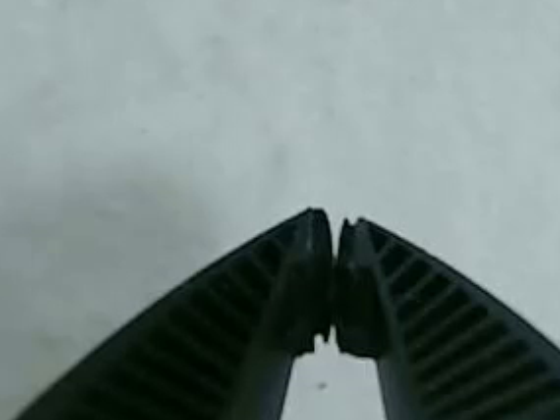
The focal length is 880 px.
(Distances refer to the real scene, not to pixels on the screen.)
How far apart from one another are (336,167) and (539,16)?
58mm

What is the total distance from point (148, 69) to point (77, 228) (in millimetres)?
32

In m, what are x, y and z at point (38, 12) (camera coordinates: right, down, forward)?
(-0.044, -0.037, 0.168)

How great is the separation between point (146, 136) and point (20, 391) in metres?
0.048

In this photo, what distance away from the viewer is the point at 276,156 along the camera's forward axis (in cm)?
17.4

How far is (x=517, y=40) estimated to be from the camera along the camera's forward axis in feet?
0.607

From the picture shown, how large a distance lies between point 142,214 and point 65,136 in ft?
0.065

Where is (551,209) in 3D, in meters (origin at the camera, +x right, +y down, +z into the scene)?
(0.057, 0.000, 0.183)

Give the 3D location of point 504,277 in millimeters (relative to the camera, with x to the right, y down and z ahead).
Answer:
(46, 14, 180)

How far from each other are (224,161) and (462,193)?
0.161 ft

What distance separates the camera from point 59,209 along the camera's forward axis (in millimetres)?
165

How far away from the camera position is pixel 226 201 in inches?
6.73

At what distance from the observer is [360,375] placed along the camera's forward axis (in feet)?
0.564

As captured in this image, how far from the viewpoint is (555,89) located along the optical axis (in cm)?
18.6

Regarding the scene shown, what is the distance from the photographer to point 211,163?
171mm

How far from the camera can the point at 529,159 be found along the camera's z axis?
0.183 m

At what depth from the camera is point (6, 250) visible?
0.163 metres

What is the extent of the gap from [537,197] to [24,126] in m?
0.102
